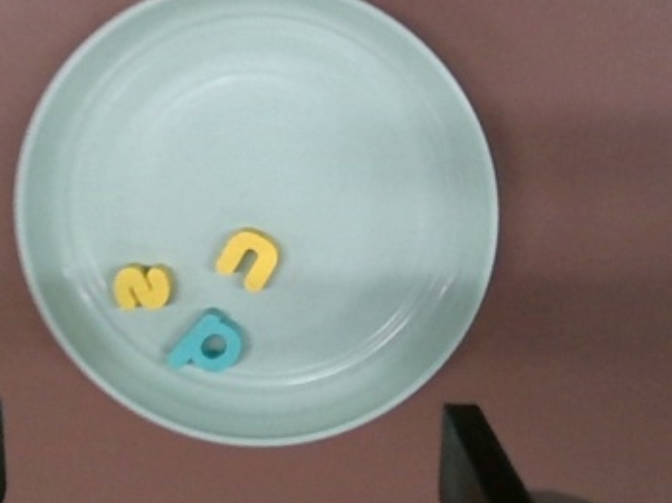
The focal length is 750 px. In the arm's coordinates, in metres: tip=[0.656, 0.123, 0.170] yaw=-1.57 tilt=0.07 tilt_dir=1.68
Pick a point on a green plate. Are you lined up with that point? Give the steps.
Green plate: pixel (273, 108)
Going straight down, the gripper lands at: (276, 239)
Error right in the picture ≈ 0.000 m
Error up in the picture ≈ 0.057 m
Picture right, in the arm's axes = (cos(yaw), sin(yaw)) = (cos(-1.57), sin(-1.57)) = (0.001, -1.000)
Picture up, in the arm's axes = (-sin(yaw), cos(yaw)) = (1.000, 0.001)
Move = error right × picture right + error up × picture up = 0.000 × (0.001, -1.000) + 0.057 × (1.000, 0.001) = (0.057, 0.000) m
Target = tip + move = (0.656, 0.123) + (0.057, 0.000) = (0.713, 0.123) m
Length of the move = √(0.057² + 0.000²) = 0.057 m
Lined up (within 0.02 m)? 0.057 ≥ 0.02, so no
